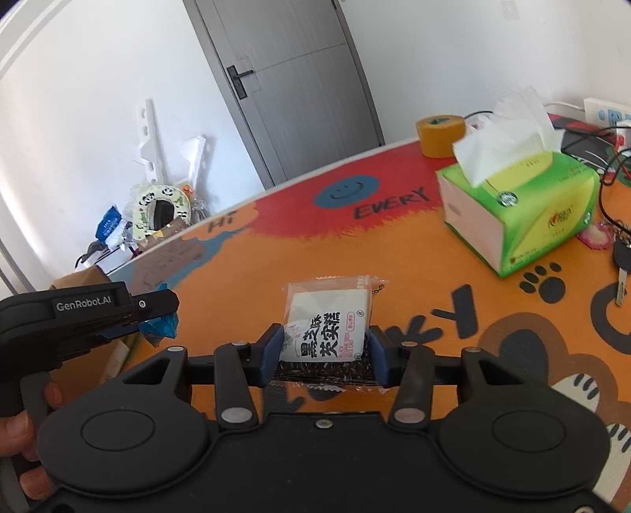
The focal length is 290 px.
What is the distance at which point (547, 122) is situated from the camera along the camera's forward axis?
0.182 meters

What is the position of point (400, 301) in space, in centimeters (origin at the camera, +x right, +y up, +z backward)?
(5.9, -3.2, -22.4)

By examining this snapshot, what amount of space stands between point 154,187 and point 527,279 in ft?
5.583

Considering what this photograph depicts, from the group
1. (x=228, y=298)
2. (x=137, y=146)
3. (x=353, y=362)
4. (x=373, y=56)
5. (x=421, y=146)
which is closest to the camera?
(x=353, y=362)

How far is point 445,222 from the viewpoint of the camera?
271 millimetres

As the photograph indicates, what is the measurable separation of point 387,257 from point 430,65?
1029 millimetres

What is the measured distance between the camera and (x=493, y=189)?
18.7 cm

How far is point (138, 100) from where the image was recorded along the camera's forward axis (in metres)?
1.381

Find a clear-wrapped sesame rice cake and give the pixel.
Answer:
(327, 328)

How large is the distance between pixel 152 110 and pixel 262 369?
6.455 ft

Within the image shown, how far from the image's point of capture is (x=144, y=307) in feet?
0.523

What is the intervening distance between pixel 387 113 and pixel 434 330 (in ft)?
5.545

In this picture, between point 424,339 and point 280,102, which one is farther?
point 280,102

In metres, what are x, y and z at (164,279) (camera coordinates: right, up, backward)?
(-0.238, -0.029, -0.391)

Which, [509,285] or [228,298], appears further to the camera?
[228,298]

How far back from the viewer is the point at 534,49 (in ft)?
1.361

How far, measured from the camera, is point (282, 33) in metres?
1.373

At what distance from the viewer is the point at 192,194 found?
5.166ft
